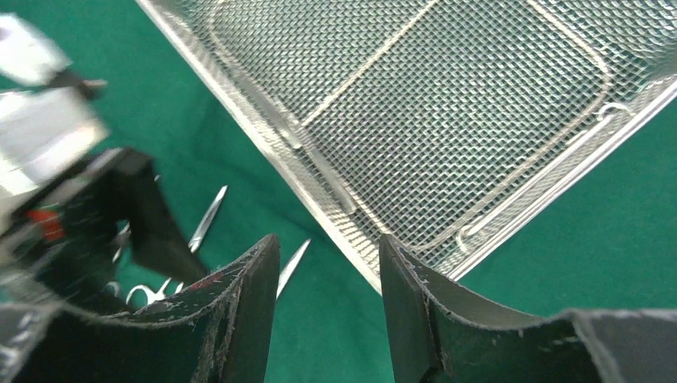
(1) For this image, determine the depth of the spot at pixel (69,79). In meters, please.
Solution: 0.142
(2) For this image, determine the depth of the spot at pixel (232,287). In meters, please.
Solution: 0.087
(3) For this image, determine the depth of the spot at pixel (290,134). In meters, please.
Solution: 0.307
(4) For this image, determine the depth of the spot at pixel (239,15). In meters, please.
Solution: 0.332
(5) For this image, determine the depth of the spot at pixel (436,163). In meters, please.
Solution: 0.280
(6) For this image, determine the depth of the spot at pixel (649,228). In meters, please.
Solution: 0.246
